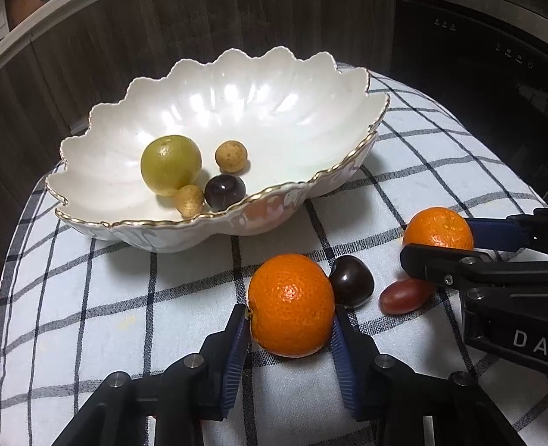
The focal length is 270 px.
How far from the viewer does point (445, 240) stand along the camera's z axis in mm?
118

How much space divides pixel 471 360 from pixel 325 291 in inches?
3.81

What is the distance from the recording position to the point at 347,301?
125 mm

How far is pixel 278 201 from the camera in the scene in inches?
4.37

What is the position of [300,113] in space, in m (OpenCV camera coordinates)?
(0.026, -0.112, 0.252)

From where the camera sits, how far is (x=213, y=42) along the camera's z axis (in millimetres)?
546

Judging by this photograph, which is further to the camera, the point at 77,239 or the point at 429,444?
the point at 77,239

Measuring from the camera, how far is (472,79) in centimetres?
39.6

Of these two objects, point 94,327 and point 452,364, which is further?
point 94,327

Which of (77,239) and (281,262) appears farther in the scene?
(77,239)

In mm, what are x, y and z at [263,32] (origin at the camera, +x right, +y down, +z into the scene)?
(-35, -492, 558)

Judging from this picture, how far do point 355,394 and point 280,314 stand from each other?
43mm

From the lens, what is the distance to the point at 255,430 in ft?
0.319

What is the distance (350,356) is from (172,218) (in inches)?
5.93

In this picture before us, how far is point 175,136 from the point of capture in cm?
17.6

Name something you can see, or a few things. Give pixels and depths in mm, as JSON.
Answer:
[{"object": "scalloped white bowl", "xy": [275, 93], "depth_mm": 273}, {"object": "dark cherry", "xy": [351, 281], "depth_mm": 125}]

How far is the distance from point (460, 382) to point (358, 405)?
1.31 inches

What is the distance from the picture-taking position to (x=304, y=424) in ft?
0.319
